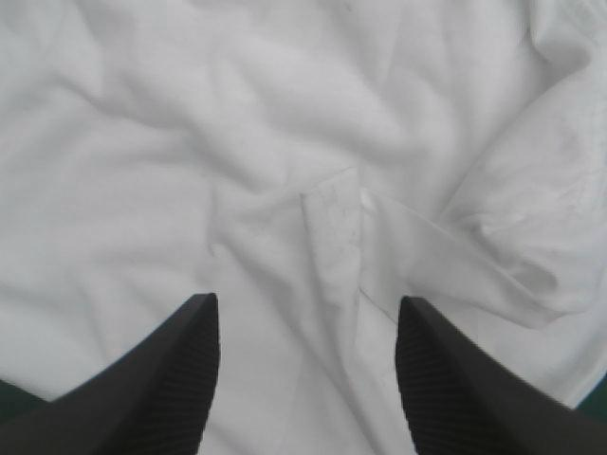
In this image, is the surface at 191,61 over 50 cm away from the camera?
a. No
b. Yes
a
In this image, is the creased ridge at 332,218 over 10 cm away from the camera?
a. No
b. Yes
b
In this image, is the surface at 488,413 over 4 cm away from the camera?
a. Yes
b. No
a
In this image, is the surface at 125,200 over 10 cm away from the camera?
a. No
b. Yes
b
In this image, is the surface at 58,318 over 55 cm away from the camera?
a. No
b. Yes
a
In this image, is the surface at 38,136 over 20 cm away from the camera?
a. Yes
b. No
a
